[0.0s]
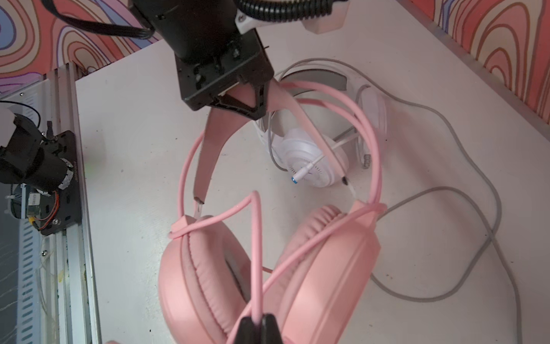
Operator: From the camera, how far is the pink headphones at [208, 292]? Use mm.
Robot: 154 millimetres
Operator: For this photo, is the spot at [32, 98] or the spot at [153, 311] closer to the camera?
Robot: The spot at [153, 311]
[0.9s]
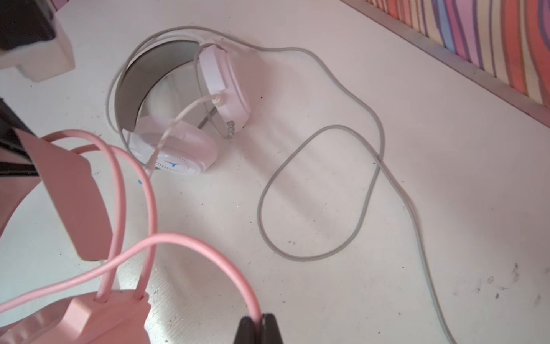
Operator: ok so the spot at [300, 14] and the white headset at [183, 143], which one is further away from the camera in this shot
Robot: The spot at [300, 14]
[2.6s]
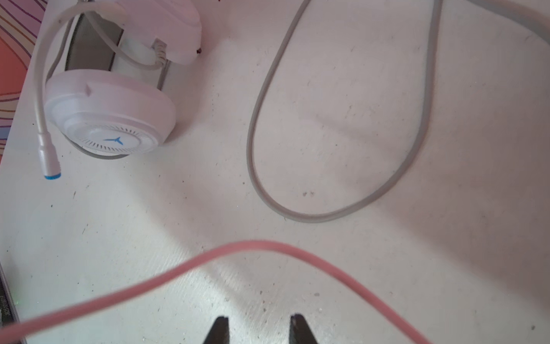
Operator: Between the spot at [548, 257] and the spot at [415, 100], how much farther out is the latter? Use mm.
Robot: 35 millimetres
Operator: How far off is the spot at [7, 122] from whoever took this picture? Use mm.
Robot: 541 millimetres
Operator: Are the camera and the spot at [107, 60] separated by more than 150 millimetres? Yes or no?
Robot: Yes
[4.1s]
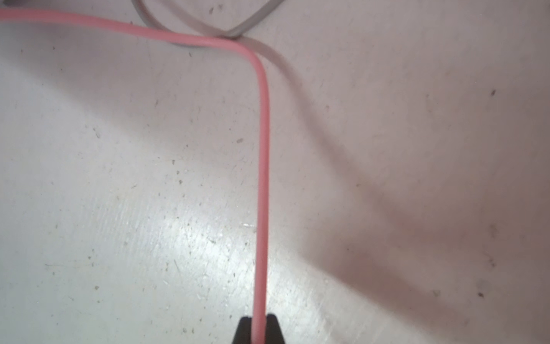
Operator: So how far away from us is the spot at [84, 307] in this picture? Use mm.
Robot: 177 millimetres
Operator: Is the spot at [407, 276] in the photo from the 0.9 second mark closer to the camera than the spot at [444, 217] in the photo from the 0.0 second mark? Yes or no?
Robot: Yes
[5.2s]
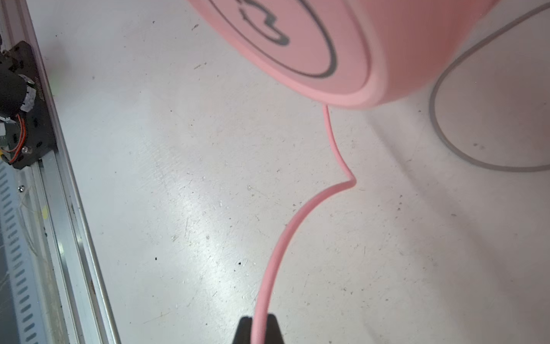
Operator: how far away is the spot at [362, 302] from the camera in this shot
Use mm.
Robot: 232 millimetres
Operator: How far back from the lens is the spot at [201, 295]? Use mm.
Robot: 261 millimetres
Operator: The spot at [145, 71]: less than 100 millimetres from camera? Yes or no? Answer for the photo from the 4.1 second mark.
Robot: No
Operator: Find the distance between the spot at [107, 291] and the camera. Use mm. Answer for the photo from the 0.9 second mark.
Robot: 137 millimetres
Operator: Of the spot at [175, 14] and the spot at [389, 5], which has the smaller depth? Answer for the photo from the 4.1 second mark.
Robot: The spot at [389, 5]
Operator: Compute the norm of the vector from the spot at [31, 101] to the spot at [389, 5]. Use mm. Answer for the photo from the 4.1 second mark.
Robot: 236 millimetres
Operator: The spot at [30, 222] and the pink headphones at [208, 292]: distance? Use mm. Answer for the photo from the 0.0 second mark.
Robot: 479 millimetres
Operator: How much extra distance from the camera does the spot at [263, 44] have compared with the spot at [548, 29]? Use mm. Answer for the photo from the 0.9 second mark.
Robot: 107 millimetres
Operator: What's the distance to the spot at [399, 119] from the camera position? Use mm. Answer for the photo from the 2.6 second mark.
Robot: 163 millimetres
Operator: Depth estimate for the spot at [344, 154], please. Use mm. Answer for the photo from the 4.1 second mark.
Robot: 117 millimetres
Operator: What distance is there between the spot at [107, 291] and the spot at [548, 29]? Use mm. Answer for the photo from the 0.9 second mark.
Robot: 467 millimetres
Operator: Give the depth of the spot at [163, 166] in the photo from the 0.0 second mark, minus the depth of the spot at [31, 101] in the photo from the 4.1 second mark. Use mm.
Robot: 278 millimetres
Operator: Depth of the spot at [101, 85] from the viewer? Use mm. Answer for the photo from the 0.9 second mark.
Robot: 427 millimetres
